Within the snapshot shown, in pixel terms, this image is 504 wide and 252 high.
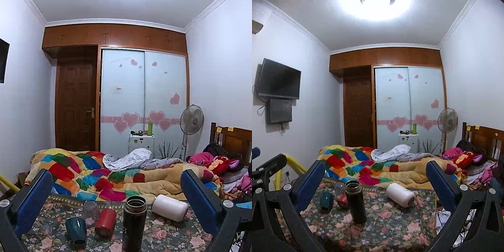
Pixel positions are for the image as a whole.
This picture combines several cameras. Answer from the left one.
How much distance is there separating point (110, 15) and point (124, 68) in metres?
0.95

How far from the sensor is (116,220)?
0.51 meters

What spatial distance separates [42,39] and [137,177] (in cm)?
258.4

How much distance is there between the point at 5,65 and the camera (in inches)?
43.69

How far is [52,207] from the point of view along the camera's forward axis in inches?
25.95

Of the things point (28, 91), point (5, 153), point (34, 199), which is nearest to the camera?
point (34, 199)

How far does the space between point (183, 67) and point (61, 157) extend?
2.38 m

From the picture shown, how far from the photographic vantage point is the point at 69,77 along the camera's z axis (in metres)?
2.81

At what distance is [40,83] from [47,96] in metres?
0.41

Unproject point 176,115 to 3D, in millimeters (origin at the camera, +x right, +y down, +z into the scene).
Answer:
(845, -187, 2493)

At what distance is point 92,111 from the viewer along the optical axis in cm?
292.8

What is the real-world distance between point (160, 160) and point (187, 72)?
6.435 ft

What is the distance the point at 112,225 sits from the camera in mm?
441

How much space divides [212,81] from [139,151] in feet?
4.59

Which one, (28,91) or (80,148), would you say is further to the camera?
(80,148)

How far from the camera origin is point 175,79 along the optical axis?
2.44 m

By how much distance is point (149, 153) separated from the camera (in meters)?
1.41

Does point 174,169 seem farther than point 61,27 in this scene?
No

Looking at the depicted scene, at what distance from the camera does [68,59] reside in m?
2.77

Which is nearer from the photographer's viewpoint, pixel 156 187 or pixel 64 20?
pixel 156 187

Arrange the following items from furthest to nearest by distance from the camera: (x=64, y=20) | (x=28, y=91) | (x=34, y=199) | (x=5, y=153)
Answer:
(x=64, y=20) → (x=28, y=91) → (x=5, y=153) → (x=34, y=199)

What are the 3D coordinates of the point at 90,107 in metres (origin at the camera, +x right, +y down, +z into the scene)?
(-0.678, -0.358, 2.916)

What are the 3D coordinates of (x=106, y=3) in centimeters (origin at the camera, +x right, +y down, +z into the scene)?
(-24.5, -175.2, 168.3)
